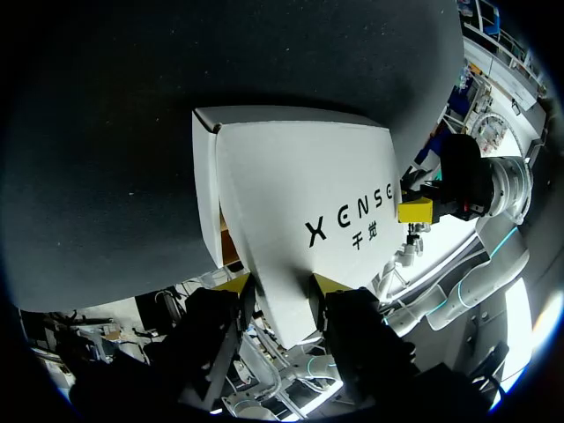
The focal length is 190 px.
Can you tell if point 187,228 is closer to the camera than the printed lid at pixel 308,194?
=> Nope
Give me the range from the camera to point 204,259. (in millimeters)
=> Approximately 229 millimeters
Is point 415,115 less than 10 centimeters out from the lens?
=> Nope
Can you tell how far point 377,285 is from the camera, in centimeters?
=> Approximately 137.7 centimeters
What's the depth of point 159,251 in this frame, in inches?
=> Approximately 6.6 inches
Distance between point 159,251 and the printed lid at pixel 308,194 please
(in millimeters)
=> Approximately 168 millimeters
